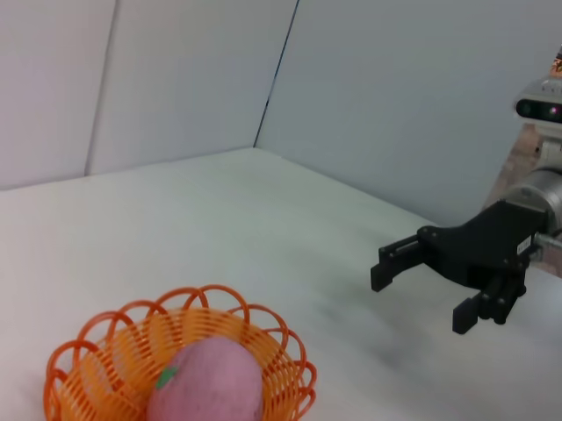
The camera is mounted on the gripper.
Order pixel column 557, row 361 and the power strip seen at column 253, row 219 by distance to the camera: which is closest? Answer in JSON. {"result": null}
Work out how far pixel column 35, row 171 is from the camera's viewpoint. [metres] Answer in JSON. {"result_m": 0.561}
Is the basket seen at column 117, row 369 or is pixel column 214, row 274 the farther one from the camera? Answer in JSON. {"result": "pixel column 214, row 274"}
